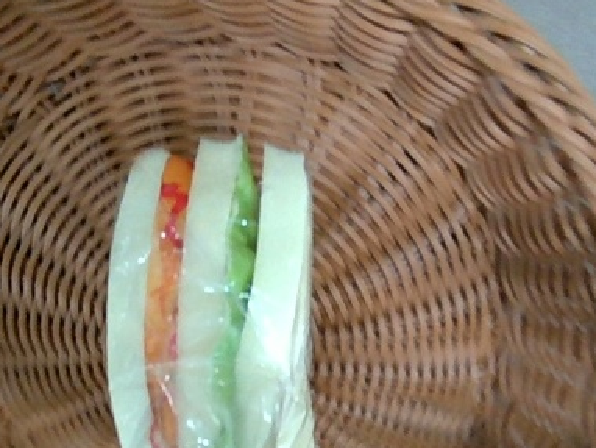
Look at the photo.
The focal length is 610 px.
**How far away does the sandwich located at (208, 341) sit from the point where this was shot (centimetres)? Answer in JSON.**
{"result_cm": 14.7}

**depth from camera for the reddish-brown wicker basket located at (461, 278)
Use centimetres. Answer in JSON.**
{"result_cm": 22.0}

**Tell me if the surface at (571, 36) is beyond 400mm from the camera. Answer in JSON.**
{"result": false}

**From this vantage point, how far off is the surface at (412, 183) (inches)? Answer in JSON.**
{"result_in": 8.4}

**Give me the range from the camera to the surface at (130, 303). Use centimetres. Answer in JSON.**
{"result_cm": 15.5}

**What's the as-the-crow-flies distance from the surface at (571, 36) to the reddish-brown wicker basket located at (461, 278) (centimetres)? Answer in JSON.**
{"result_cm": 9.0}

